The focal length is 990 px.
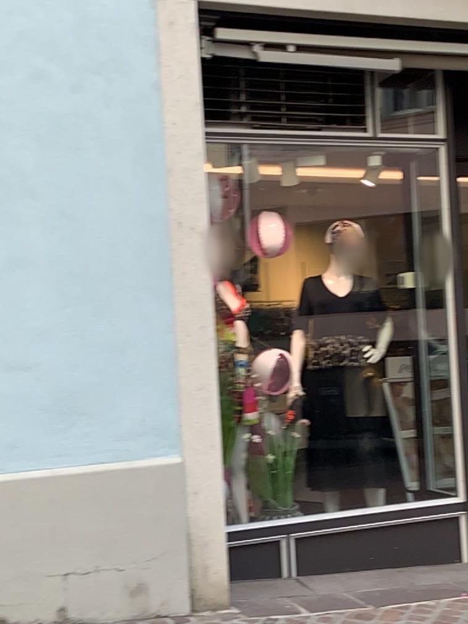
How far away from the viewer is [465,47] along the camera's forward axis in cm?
462

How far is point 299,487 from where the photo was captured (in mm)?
4866

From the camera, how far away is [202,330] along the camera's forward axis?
403 centimetres

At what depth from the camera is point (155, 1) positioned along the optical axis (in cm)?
400

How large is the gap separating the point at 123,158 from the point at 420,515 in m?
2.29

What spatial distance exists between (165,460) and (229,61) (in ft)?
5.95

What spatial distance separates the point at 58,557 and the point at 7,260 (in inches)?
44.8

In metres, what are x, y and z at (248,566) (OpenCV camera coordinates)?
(0.07, 1.17, 4.50)

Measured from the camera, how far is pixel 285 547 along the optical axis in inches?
179

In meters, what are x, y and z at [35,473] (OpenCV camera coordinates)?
(-0.75, 0.61, 3.75)

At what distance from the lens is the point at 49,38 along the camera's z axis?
3857 mm

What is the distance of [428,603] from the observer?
160 inches

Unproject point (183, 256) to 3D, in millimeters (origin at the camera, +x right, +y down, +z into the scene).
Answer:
(-202, -224, 3987)

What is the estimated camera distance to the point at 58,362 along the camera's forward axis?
12.5 ft

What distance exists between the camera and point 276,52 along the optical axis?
14.5ft
